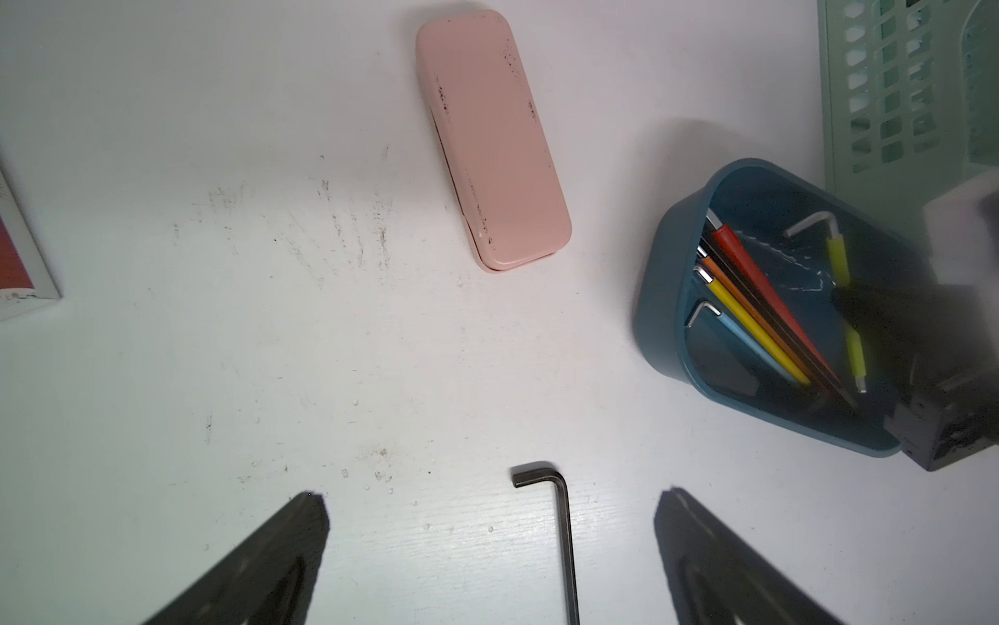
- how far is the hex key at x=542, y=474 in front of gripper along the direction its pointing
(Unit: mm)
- About 122 mm.
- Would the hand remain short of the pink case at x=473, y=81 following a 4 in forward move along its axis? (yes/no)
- yes
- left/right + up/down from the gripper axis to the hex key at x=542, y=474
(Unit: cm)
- The in-plane displacement from the gripper axis to the hex key at x=542, y=474 amounts to 4 cm to the right and 14 cm down.
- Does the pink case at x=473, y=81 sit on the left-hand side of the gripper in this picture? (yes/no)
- yes
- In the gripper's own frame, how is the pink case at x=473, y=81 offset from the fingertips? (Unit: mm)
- Go 13 mm to the left, 109 mm up and 215 mm forward.
